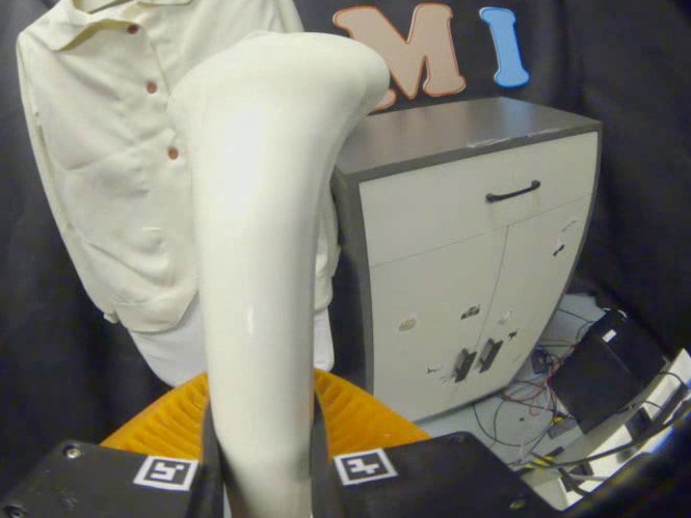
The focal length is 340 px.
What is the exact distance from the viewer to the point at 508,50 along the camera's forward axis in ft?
2.103

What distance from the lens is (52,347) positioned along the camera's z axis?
0.375 meters

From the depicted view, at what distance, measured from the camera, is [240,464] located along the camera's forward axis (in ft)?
0.278

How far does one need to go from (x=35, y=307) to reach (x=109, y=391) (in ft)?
0.786

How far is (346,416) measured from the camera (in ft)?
0.340

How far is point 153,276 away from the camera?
36.7cm

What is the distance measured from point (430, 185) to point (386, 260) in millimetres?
128

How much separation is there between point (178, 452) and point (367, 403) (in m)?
0.066

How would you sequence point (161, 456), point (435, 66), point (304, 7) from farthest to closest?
1. point (435, 66)
2. point (304, 7)
3. point (161, 456)

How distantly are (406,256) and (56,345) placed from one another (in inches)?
22.33

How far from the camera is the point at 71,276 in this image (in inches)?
16.44

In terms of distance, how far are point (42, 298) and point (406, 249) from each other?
0.557 metres

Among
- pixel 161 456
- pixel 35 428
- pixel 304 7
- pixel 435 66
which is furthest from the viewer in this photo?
pixel 435 66

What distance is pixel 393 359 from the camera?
60.0 cm

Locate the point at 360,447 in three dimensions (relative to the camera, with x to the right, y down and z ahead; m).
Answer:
(0.008, 0.064, 0.087)

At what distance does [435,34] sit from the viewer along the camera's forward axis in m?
0.571

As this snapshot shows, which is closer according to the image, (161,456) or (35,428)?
(161,456)

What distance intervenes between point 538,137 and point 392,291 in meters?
0.358

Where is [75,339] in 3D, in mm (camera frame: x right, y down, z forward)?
(-434, 170, 420)

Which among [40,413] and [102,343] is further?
[102,343]

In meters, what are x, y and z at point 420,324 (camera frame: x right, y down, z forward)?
(0.131, 0.127, 0.563)

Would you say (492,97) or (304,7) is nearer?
(304,7)

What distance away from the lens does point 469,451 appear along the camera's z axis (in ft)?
0.239
